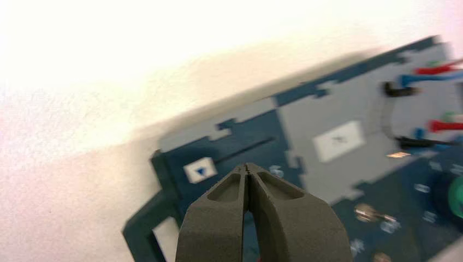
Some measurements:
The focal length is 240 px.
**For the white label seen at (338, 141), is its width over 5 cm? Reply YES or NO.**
NO.

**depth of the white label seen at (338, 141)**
I'd estimate 0.218 m.

